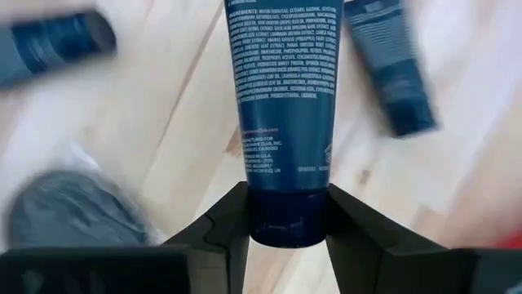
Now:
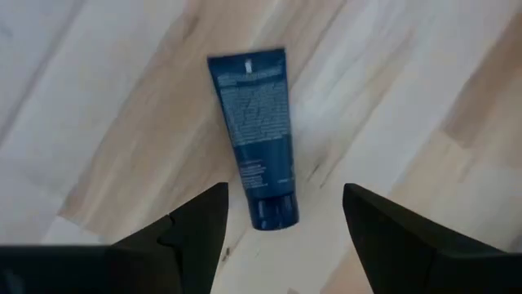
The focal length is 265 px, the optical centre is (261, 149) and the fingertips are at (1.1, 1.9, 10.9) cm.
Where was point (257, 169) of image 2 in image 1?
[402, 84]
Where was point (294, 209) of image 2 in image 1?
[429, 112]
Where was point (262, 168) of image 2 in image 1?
[406, 82]
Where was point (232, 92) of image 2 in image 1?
[362, 27]
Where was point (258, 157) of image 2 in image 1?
[401, 73]
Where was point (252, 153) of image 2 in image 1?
[393, 71]
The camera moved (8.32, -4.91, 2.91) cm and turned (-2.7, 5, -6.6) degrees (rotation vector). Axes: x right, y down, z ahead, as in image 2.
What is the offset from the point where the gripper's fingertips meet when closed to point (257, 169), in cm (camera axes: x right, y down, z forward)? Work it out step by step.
Same point in image 1: (402, 84)
Lens distortion: small
With the camera's turn undone = (402, 84) rotated by (2.7, -5, 6.6) degrees = (382, 89)
Parallax in x = 382 - 257 = 125 px
Pixels from centre = 382 - 261 = 121 px
Depth = (focal length × move right - pixels from centre × move ahead) / parallax = (265 × 8.32 - 121 × 2.91) / 125 = (2204.8 - 352.11) / 125 = 1852.69 / 125 = 14.8 cm
Right of the camera = (x - centre x) × depth / focal length = (257 - 261) × 14.8 / 265 = -0.2 cm
Down from the camera = (y - centre y) × depth / focal length = (169 - 149) × 14.8 / 265 = 1.1 cm
From the fingertips = (right, down, depth) - fingertips = (-0.2, 1.1, 14.8) - (1.1, 1.9, 10.9) = (-1.3, -0.8, 3.9) cm
If I closed now, would that point be between the fingertips? no
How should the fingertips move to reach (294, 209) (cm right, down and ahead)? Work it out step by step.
Same point in image 1: (429, 112)
Lens distortion: small
With the camera's turn undone = (429, 112) rotated by (2.7, -5, 6.6) degrees = (403, 119)
Parallax in x = 403 - 294 = 109 px
Pixels from centre = 403 - 261 = 142 px
Depth = (focal length × move right - pixels from centre × move ahead) / parallax = (265 × 8.32 - 142 × 2.91) / 109 = (2204.8 - 413.22) / 109 = 1791.58 / 109 = 16.4 cm
Right of the camera = (x - centre x) × depth / focal length = (294 - 261) × 16.4 / 265 = 2.0 cm
Down from the camera = (y - centre y) × depth / focal length = (209 - 149) × 16.4 / 265 = 3.7 cm
From the fingertips = (right, down, depth) - fingertips = (2.0, 3.7, 16.4) - (1.1, 1.9, 10.9) = (0.9, 1.8, 5.5) cm
If I closed now, would that point be between the fingertips? no
